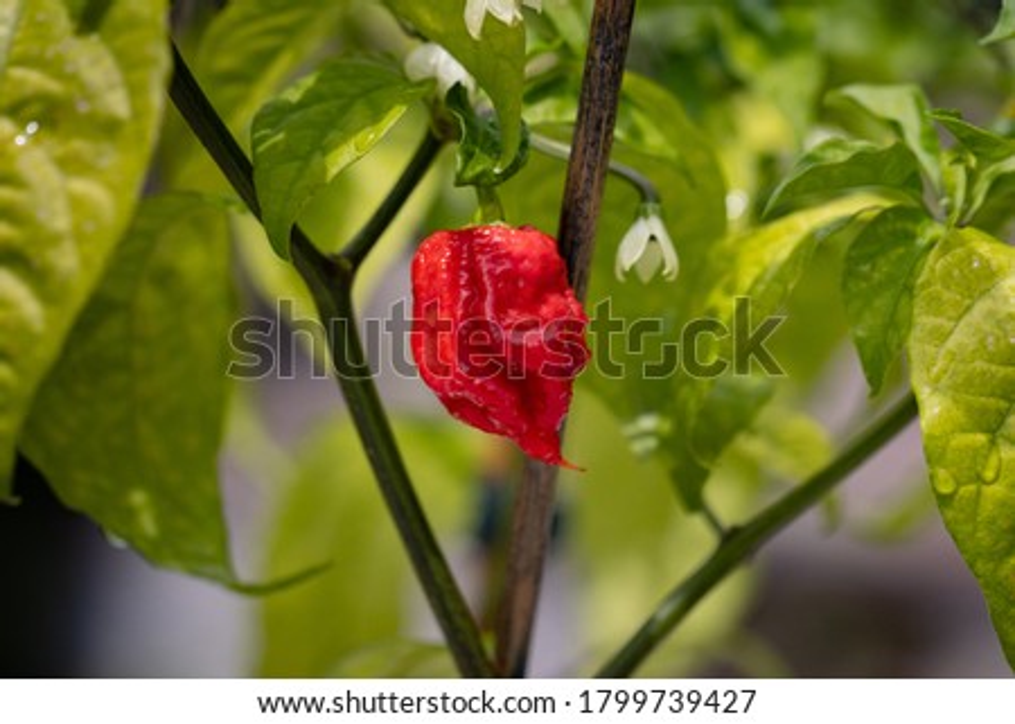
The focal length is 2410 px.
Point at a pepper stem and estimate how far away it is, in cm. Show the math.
Pixel: (612, 168)
Opposite edges: (528, 136), (662, 201)
Span in the image = √((662 - 528)² + (201 - 136)²) = 149 px
Real span ≈ 3.1 cm
Distance from the camera = focal length · real span / span in the image = 2410 · 3.1 / 149 = 50.1 cm
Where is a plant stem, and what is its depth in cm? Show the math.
Pixel: (355, 368)
Opposite edges: (174, 48), (490, 675)
Span in the image = √((490 - 174)² + (675 - 48)²) = 702 px
Real span ≈ 14.8 cm
Distance from the camera = focal length · real span / span in the image = 2410 · 14.8 / 702 = 50.8 cm
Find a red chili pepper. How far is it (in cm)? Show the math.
Pixel: (499, 332)
Opposite edges: (465, 228), (544, 461)
Span in the image = √((544 - 465)² + (461 - 228)²) = 246 px
Real span ≈ 4.8 cm
Distance from the camera = focal length · real span / span in the image = 2410 · 4.8 / 246 = 47.0 cm
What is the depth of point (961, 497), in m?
0.450
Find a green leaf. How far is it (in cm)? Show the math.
Pixel: (147, 391)
Opposite edges: (134, 544), (165, 197)
Span in the image = √((165 - 134)² + (544 - 197)²) = 348 px
Real span ≈ 8.2 cm
Distance from the camera = focal length · real span / span in the image = 2410 · 8.2 / 348 = 56.8 cm
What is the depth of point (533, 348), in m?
0.468
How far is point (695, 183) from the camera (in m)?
0.531
